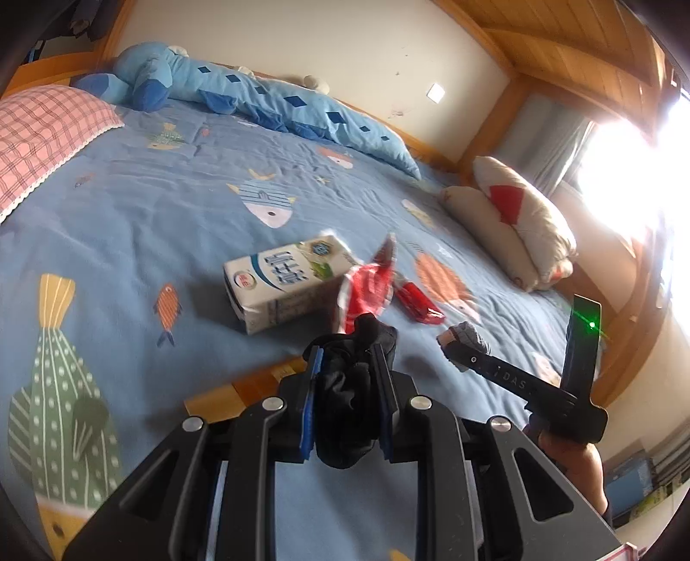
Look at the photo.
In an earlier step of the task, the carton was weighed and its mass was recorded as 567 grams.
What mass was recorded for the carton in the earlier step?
567 grams
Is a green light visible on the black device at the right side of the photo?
Yes, it is visible.
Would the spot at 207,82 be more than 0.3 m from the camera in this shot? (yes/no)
Yes.
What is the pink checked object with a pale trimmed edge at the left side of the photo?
It is a pillow.
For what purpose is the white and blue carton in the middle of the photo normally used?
Holding a drink
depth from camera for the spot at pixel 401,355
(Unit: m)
0.266 m.
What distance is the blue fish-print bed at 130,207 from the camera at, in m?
0.230 m.
